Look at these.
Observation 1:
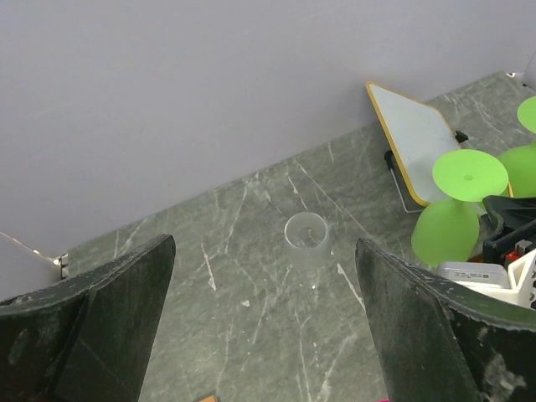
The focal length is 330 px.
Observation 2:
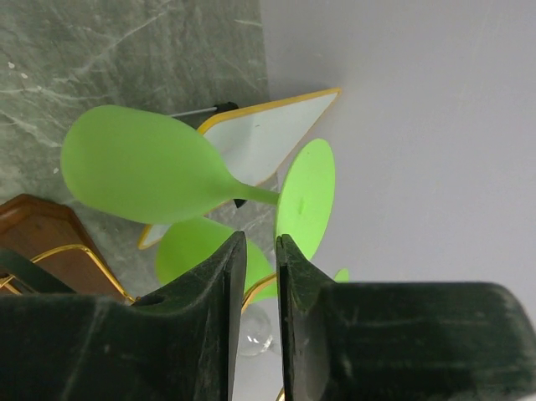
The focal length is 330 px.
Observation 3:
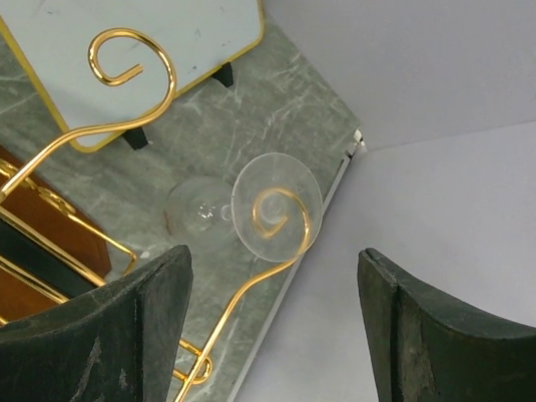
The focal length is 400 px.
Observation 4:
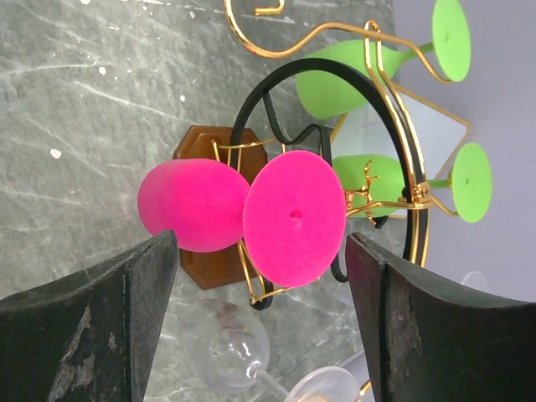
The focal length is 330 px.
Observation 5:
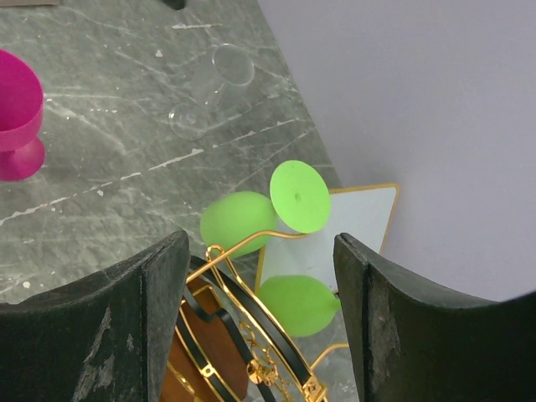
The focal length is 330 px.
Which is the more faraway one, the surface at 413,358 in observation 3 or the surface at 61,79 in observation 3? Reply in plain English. That would be the surface at 61,79 in observation 3.
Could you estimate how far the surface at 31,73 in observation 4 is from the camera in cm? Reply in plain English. About 33.2 centimetres.
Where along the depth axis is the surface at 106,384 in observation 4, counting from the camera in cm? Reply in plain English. Looks like 8.3 centimetres.
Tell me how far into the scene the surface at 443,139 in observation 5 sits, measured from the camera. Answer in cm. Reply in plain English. That's 52.7 centimetres.
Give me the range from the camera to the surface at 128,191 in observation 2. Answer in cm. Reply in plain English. The depth is 20.4 centimetres.
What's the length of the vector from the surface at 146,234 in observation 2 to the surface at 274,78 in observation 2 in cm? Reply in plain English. approx 33.1 centimetres
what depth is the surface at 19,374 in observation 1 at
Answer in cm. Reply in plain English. Roughly 6.0 centimetres from the viewpoint.
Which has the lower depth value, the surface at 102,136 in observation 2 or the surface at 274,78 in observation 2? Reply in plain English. The surface at 102,136 in observation 2 is nearer the lens.
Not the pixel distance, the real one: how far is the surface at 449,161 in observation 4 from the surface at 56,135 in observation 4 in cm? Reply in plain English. Around 62.8 centimetres.
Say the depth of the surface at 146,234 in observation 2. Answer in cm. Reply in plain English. 36.1 centimetres from the camera.
